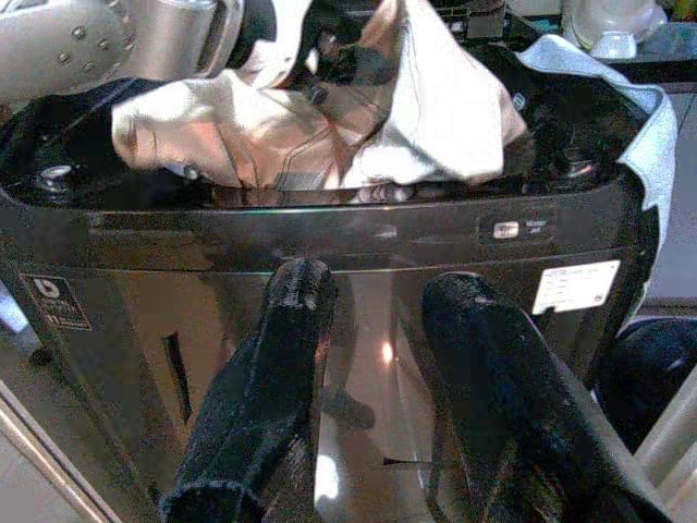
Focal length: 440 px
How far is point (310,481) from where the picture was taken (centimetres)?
It's roughly 6.6 centimetres from the lens.
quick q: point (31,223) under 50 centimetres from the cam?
Yes.
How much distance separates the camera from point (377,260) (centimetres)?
31.6 centimetres, roughly.
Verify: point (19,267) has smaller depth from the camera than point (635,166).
No.
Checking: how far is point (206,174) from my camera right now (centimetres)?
Looks like 35.1 centimetres.
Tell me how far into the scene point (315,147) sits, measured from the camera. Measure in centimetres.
Around 34.9 centimetres.
